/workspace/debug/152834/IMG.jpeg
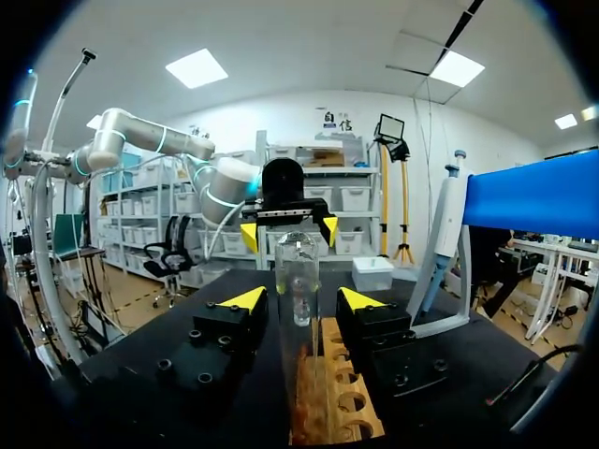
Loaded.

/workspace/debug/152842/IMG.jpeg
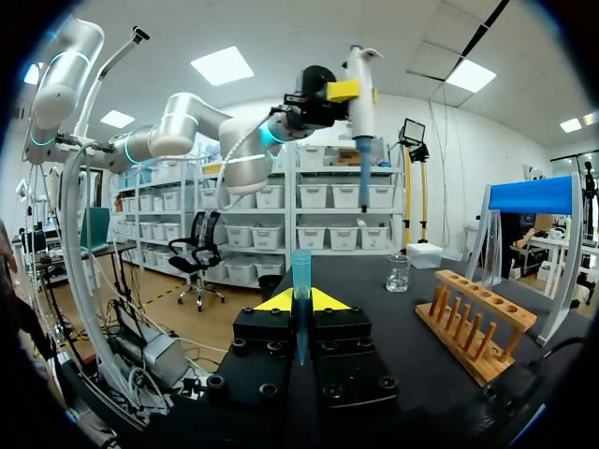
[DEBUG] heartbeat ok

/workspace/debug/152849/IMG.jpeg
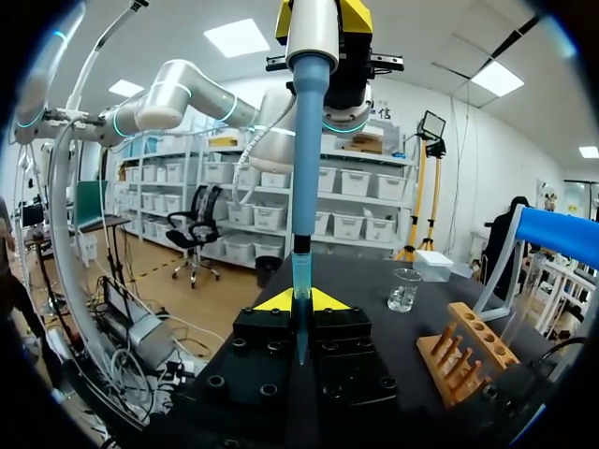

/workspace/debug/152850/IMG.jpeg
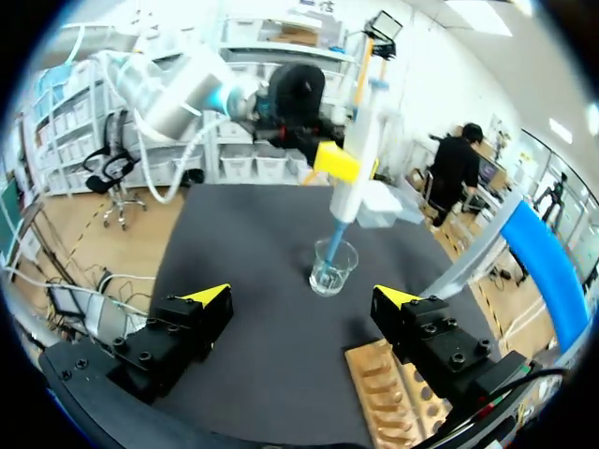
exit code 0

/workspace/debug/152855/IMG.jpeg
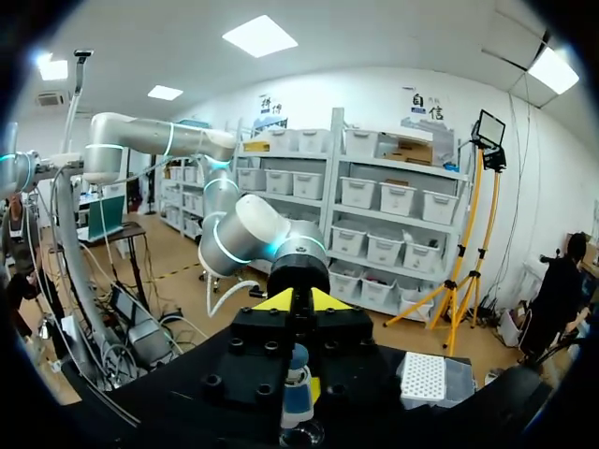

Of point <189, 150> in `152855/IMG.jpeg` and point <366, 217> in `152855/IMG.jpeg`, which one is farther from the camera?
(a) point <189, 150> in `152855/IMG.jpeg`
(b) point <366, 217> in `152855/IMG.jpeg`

b

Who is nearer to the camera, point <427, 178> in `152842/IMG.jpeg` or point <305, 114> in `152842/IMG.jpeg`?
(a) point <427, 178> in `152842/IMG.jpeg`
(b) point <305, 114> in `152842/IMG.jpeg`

b

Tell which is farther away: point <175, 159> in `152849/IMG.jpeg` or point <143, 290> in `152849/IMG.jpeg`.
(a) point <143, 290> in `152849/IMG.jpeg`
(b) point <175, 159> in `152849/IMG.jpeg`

b

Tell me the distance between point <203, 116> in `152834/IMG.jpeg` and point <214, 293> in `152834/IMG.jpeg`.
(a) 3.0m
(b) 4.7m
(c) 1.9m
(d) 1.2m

a

